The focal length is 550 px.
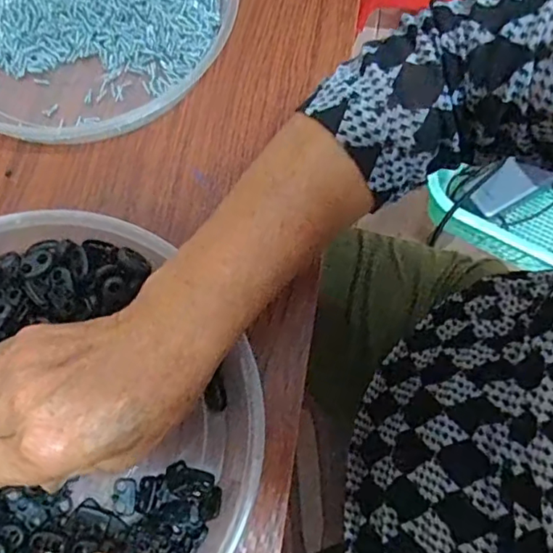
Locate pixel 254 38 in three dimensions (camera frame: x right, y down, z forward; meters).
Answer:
(-0.017, -0.181, 0.411)

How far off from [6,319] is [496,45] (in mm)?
275

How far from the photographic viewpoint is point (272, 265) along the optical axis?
252mm

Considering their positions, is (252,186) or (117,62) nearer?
(252,186)

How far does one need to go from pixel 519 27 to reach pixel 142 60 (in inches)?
10.01

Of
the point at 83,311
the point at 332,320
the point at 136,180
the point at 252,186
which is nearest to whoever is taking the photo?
the point at 252,186

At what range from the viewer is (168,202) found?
0.36 meters

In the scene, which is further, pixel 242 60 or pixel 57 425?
pixel 242 60

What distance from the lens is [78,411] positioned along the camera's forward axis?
0.22 metres

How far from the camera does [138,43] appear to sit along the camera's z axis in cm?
38.9

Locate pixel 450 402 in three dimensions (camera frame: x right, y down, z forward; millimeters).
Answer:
(100, 73, 335)

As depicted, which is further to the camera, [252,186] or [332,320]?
[332,320]

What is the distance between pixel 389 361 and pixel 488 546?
0.15m

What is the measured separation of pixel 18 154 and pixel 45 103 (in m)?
0.04

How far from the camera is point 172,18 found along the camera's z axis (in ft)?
1.27

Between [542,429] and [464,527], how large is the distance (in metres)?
0.08

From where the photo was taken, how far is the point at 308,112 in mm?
277

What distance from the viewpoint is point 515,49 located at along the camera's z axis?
24.4 centimetres

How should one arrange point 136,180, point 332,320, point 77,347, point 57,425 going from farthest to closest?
1. point 332,320
2. point 136,180
3. point 77,347
4. point 57,425

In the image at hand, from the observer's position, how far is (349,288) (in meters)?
0.49

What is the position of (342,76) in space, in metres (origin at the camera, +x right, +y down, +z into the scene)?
(0.033, -0.101, 0.276)

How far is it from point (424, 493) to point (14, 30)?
0.41 metres

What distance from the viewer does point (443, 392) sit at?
1.133ft
